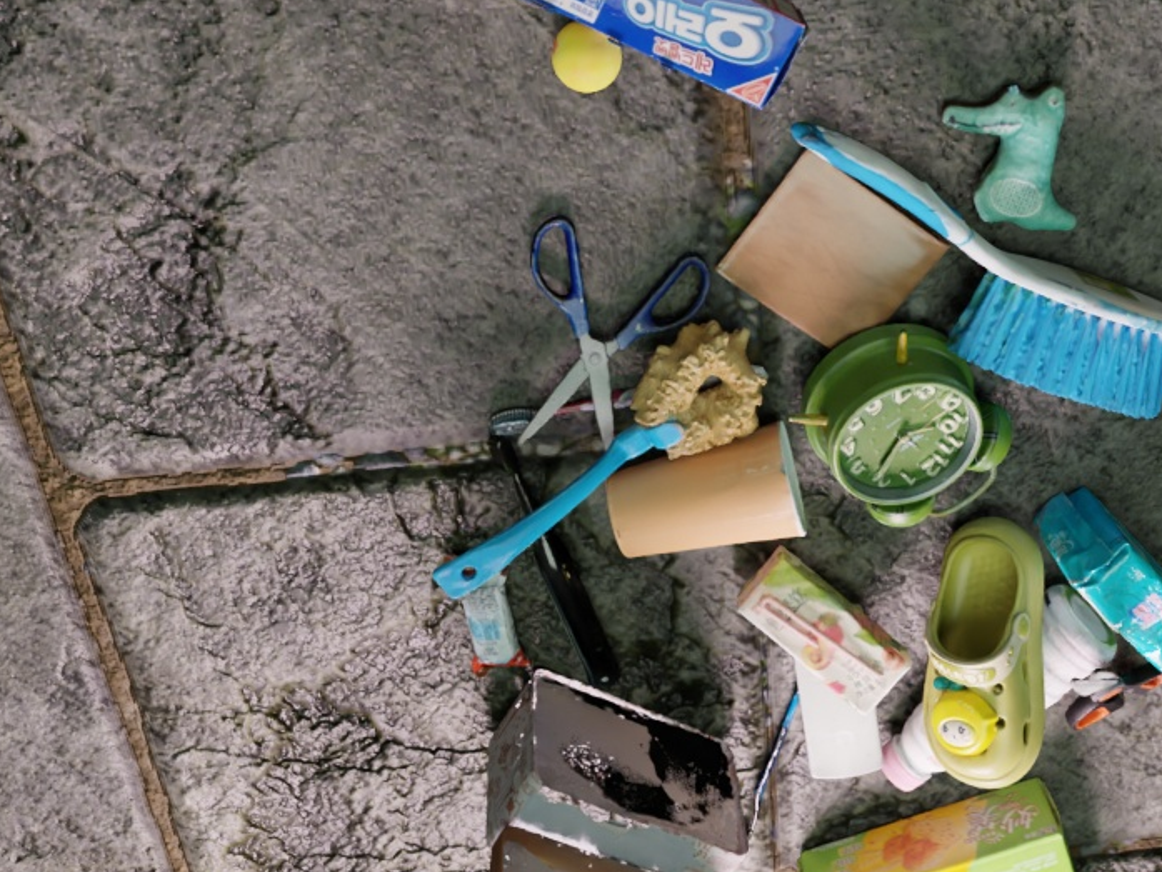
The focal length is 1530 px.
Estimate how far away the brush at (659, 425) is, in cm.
97.3
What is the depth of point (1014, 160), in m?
0.922
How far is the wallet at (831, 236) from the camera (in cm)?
96.7
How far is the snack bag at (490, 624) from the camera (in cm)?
108.1
